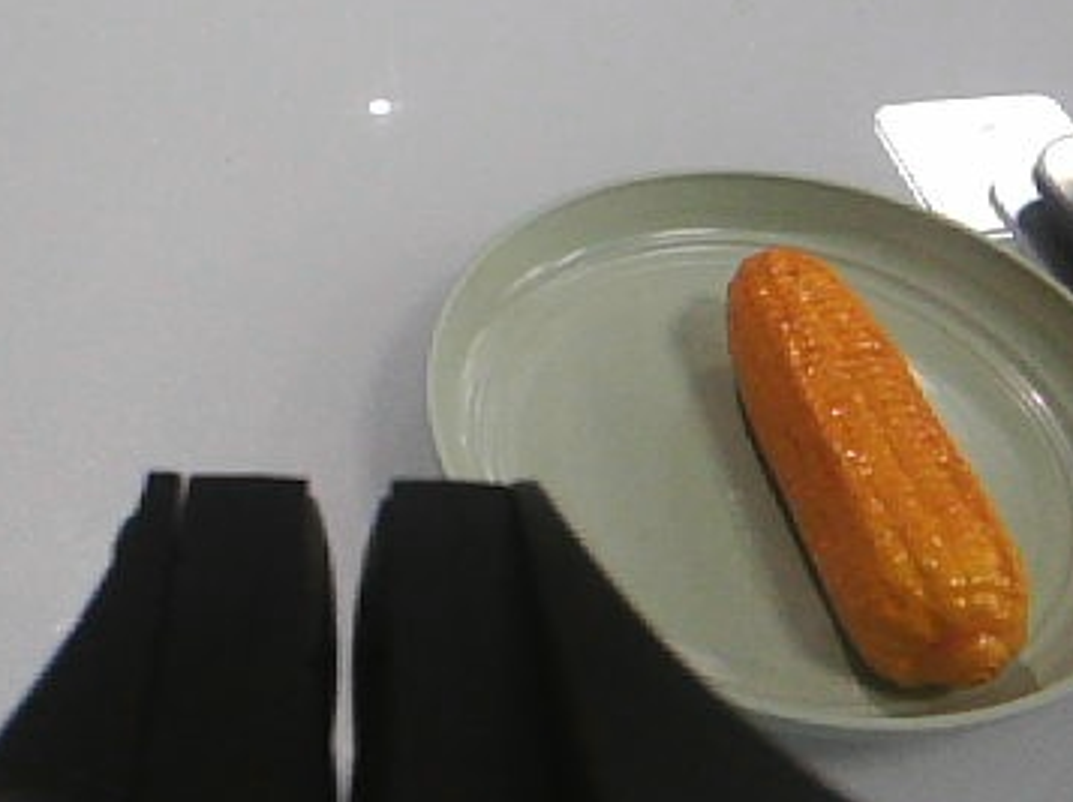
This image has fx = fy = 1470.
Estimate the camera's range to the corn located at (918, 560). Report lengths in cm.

Estimated at 34.0 centimetres.

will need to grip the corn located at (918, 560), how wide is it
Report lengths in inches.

1.7 inches or so.

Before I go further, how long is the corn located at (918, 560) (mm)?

130 millimetres.

